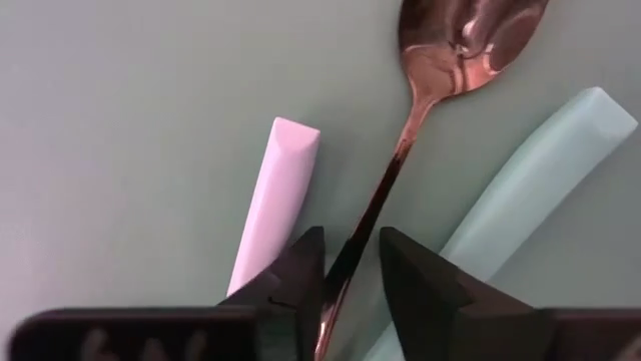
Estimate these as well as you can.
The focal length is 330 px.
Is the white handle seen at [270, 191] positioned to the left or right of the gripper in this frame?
Left.
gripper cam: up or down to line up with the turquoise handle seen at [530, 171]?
Up.
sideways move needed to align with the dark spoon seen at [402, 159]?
Right 0.6 in.
